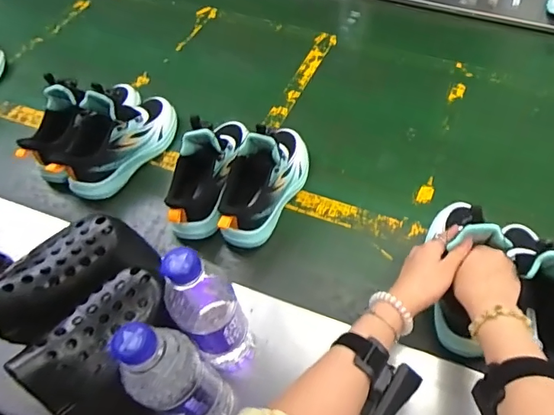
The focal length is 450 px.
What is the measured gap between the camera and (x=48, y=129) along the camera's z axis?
29.87 inches

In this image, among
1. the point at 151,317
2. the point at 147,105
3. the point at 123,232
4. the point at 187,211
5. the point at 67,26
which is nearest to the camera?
the point at 151,317

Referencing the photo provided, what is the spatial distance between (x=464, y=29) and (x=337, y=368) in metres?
0.873

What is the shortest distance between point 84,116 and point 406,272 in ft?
1.826

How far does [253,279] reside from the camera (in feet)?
2.174

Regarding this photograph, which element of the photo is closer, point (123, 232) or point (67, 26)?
point (123, 232)

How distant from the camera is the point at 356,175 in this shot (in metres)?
0.743

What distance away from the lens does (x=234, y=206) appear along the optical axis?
2.068ft

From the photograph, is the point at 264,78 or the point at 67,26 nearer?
the point at 264,78

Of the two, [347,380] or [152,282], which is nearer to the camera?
[347,380]

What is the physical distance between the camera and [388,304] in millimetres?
492

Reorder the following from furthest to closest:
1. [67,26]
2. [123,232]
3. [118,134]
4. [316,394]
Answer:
[67,26], [118,134], [123,232], [316,394]

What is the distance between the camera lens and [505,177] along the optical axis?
0.735 m

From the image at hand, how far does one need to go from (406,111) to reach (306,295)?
16.16 inches

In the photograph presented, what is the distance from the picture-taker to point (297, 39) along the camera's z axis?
993 millimetres

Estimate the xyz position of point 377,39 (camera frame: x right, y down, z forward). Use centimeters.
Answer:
(25.7, -42.9, 110.0)

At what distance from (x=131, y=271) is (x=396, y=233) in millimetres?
380

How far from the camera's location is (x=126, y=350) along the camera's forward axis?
36.1cm

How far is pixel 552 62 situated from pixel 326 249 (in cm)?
67.9

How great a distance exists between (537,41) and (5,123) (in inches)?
44.38

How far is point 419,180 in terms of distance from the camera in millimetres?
723

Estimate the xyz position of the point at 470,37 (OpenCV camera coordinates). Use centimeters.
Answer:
(44.8, -39.4, 96.9)

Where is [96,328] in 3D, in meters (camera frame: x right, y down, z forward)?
(-0.176, 0.120, 0.479)
